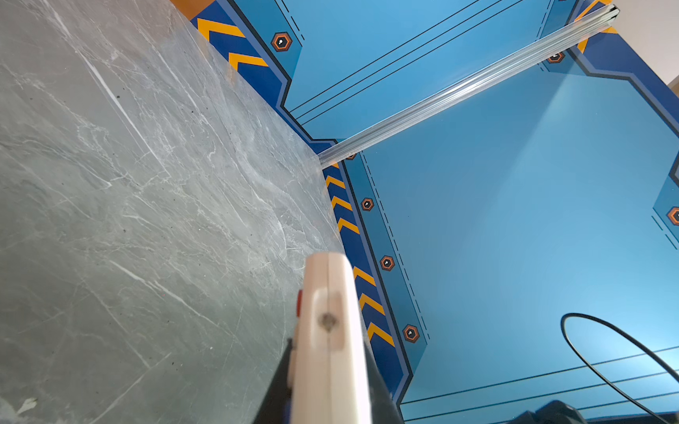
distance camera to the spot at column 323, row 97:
0.76 m
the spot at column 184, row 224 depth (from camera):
0.29 m
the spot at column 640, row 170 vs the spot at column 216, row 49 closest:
The spot at column 216, row 49
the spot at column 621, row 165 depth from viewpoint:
0.70 m
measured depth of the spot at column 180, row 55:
0.39 m
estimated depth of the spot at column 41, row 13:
0.22 m
